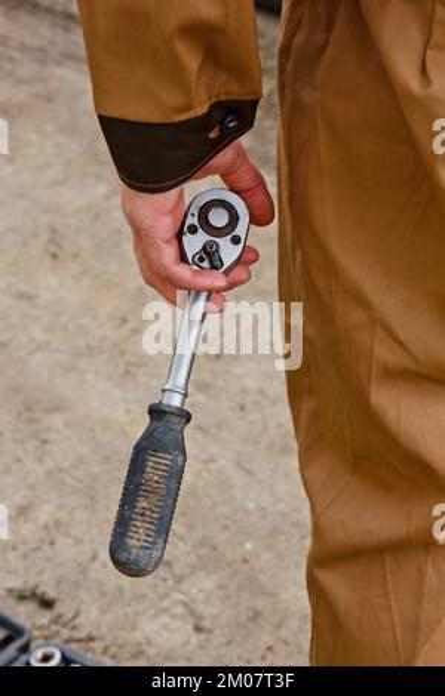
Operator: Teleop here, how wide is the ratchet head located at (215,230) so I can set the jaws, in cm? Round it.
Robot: Around 4 centimeters, I'd say.
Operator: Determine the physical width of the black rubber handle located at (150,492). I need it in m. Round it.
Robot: 0.03 meters
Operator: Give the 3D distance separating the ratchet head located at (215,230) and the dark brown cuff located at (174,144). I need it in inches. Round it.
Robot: It's about 3 inches.
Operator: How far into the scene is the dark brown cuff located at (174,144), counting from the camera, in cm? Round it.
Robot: About 131 centimeters from the camera.
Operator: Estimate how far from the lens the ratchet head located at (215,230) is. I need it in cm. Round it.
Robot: Around 137 centimeters.
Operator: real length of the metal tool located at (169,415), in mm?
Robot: Best guess, 245 millimeters.
